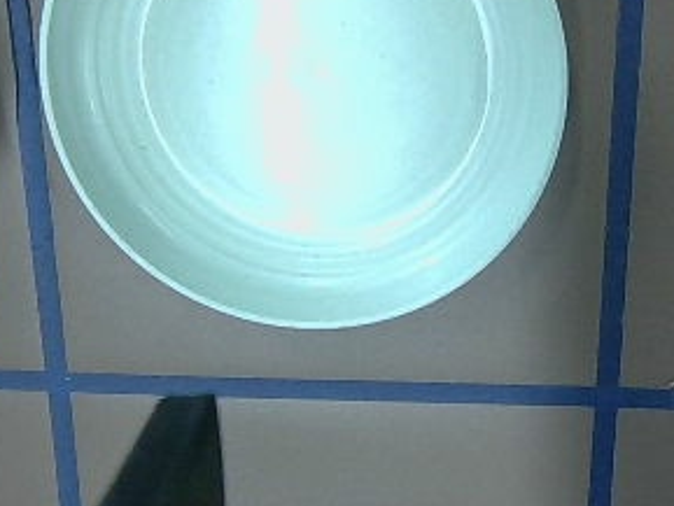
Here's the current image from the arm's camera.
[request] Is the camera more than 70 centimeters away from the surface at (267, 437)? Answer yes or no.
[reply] no
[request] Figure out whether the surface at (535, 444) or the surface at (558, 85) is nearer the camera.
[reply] the surface at (558, 85)
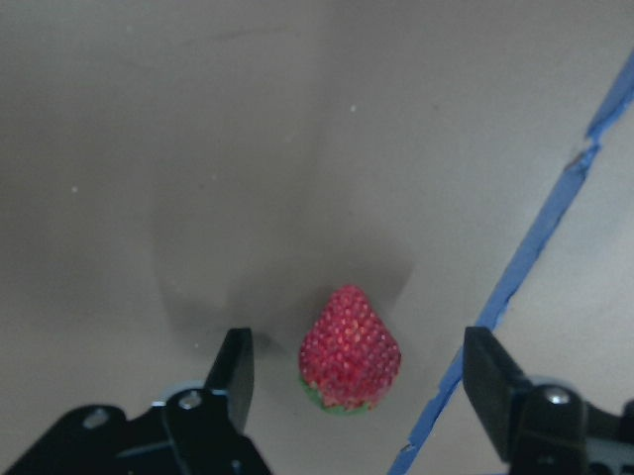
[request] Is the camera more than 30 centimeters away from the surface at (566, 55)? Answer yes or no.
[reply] no
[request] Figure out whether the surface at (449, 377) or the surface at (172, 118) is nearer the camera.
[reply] the surface at (172, 118)
